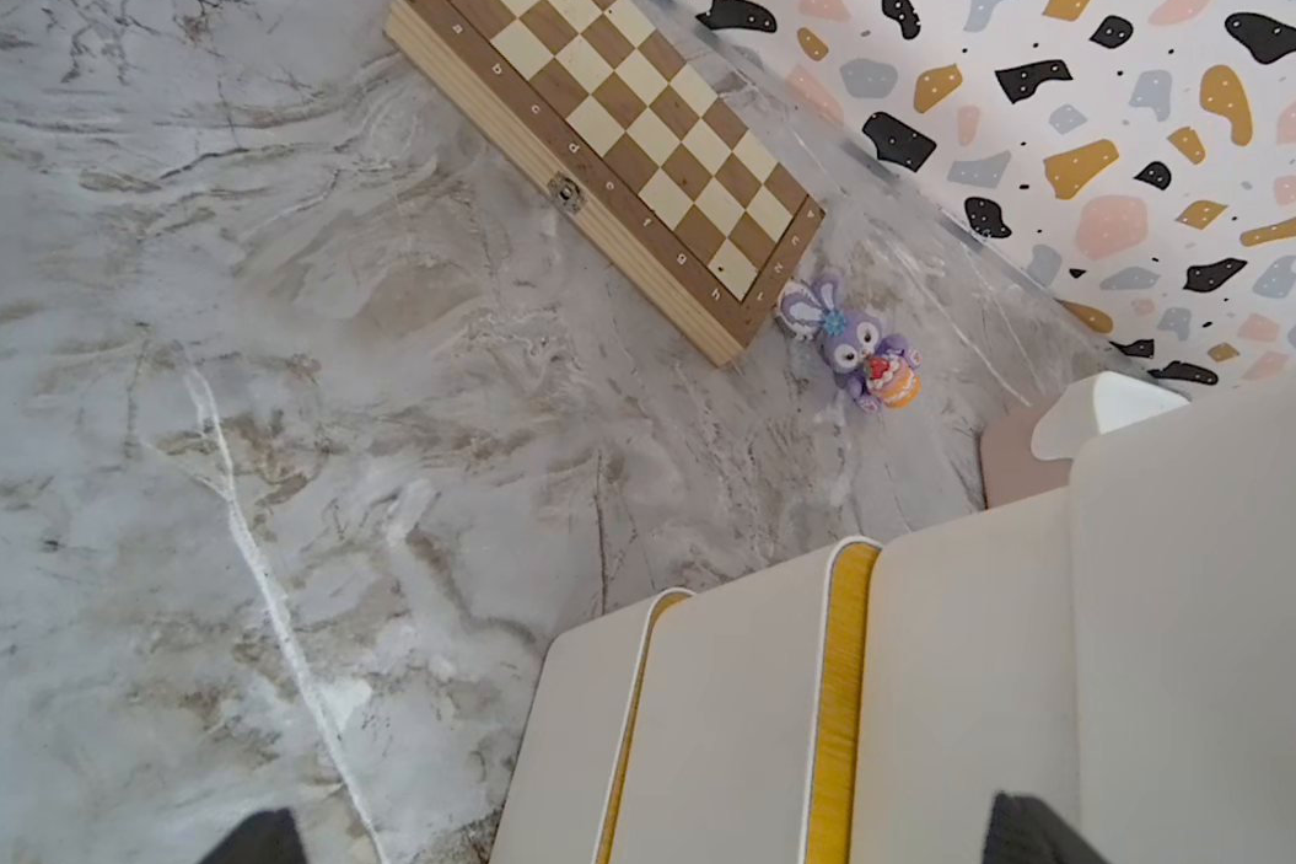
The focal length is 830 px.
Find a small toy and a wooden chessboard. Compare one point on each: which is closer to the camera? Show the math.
Small toy: pixel (867, 355), depth ≈ 48.6 cm
Wooden chessboard: pixel (515, 22), depth ≈ 42.3 cm
Depths: 42.3 < 48.6
Closer to the camera: wooden chessboard
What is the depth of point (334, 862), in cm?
29.4
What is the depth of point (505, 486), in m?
0.372
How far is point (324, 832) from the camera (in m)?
0.295
